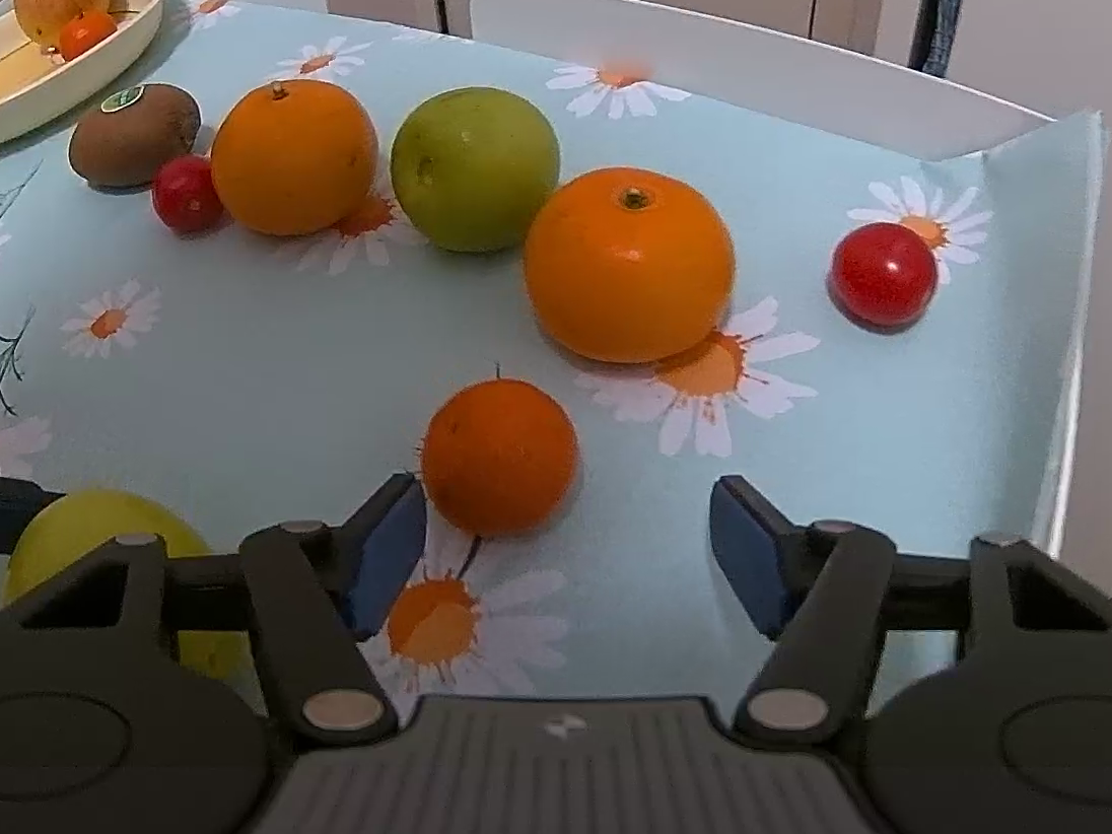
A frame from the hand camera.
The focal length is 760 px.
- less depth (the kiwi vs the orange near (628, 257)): The orange
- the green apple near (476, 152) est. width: 5.3 cm
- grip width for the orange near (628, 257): 5.7 cm
